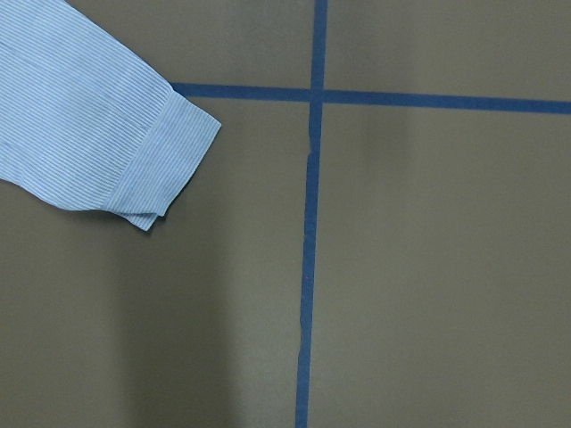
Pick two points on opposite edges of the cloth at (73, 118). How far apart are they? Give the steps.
Real span ≈ 13.0 cm
Edge pixels: (24, 187), (125, 47)
Span in the image = √((125 - 24)² + (187 - 47)²) = 173 px
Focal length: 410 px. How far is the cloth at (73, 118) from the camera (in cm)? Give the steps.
Depth = focal length · real span / span in the image = 410 · 13.0 / 173 = 30.8 cm
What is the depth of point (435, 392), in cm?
33.6
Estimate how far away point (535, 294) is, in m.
0.332
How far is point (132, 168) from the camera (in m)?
0.315
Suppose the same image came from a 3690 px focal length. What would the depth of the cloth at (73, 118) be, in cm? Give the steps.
Depth = focal length · real span / span in the image = 3690 · 13.0 / 173 = 277.3 cm
